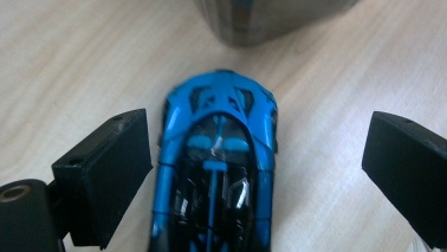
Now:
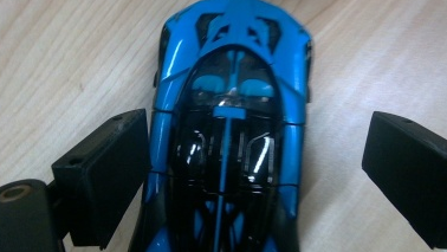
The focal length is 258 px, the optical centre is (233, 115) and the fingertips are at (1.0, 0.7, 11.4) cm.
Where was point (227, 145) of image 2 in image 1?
[213, 189]
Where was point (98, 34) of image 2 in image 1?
[113, 101]
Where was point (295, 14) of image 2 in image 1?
[265, 83]
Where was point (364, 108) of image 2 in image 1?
[324, 153]
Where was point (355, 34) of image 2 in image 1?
[314, 95]
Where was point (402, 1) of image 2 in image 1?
[350, 68]
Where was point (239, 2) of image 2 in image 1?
[222, 77]
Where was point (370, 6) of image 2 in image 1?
[325, 72]
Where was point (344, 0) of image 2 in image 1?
[304, 68]
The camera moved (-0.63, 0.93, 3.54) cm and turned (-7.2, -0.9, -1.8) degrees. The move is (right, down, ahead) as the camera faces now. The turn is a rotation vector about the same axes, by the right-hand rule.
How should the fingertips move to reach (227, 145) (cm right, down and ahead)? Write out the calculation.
Match in image 1: (213, 189)
Lens distortion: small, but the point shifts too little to triangulate reliably
Depth by eye ≈ 9.6 cm
Right of the camera = (x − centre x) × depth ÷ focal length = (227 − 233) × 9.6 ÷ 258 = -0.2 cm
Down from the camera = (y − centre y) × depth ÷ focal length = (145 − 115) × 9.6 ÷ 258 = 1.1 cm
From the fingertips = (right, down, depth) − fingertips = (-0.2, 1.1, 9.6) − (1.0, 0.7, 11.4) = (-1.2, 0.4, -1.8) cm
Between the fingers? yes
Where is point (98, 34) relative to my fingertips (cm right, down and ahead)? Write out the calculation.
Match in image 1: (113, 101)
Lens distortion: small
With the camera's turn undone = (113, 101) rotated by (7.2, 0.9, 1.8) degrees = (117, 65)
Disparity in y = 65 − 34 = 31 px
Pixels from centre = 65 − 115 = -50 px
Depth = (focal length × move down − pixels from centre × move ahead) ÷ disparity = (258 × 0.93 − (-50) × 3.54) ÷ 31 = (239.94 − (-177)) ÷ 31 = 416.94 ÷ 31 = 13.4 cm
Right of the camera = (x − centre x) × depth ÷ focal length = (98 − 233) × 13.4 ÷ 258 = -7.0 cm
Down from the camera = (y − centre y) × depth ÷ focal length = (34 − 115) × 13.4 ÷ 258 = -4.2 cm
From the fingertips = (right, down, depth) − fingertips = (-7.0, -4.2, 13.4) − (1.0, 0.7, 11.4) = (-8.0, -4.9, 2.0) cm
Between the fingers? no
